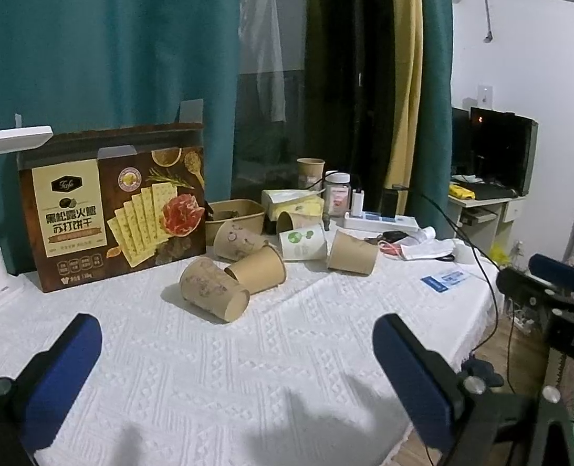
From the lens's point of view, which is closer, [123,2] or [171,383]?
[171,383]

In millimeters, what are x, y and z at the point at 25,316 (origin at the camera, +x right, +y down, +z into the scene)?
(-387, 133, 358)

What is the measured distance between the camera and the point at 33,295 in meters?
0.408

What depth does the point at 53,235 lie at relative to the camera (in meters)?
0.413

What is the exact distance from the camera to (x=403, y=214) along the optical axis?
1286 millimetres

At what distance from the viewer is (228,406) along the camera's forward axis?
301 millimetres

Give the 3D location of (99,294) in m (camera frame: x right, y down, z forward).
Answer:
(-0.300, 0.103, 0.454)

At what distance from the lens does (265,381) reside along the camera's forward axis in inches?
13.48

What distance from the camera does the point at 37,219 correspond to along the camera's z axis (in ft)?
1.271

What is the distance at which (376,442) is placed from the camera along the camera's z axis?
269 mm

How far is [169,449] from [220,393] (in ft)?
0.301

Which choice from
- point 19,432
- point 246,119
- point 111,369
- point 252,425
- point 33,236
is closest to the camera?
point 19,432

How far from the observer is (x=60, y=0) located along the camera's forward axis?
1.148 feet

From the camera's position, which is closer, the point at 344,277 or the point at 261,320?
the point at 261,320

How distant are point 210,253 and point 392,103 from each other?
0.933 metres

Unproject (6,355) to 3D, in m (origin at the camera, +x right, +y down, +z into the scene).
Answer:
(-0.353, 0.167, 0.277)

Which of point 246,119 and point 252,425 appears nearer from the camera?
point 252,425

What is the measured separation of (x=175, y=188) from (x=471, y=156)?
5.938 feet

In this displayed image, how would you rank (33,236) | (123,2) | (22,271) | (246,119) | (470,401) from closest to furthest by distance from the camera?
1. (470,401)
2. (33,236)
3. (123,2)
4. (22,271)
5. (246,119)

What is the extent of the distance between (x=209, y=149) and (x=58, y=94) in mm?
340

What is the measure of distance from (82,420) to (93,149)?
1.267 ft

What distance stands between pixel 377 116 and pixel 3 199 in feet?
4.193

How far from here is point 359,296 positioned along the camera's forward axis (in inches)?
20.54
